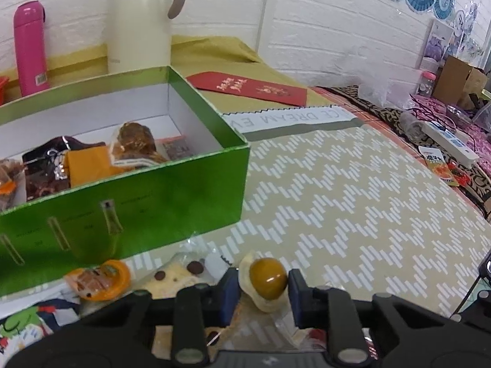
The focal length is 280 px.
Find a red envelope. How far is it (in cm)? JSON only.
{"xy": [208, 81], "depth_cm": 43.9}
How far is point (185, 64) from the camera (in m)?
0.526
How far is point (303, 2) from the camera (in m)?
0.600
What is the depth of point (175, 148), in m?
0.256
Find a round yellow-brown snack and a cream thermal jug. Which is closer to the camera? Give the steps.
Round yellow-brown snack: at (262, 276), depth ≈ 13.9 cm
Cream thermal jug: at (144, 6), depth ≈ 34.6 cm
Compare the depths: 13.9 < 34.6
Closer: round yellow-brown snack
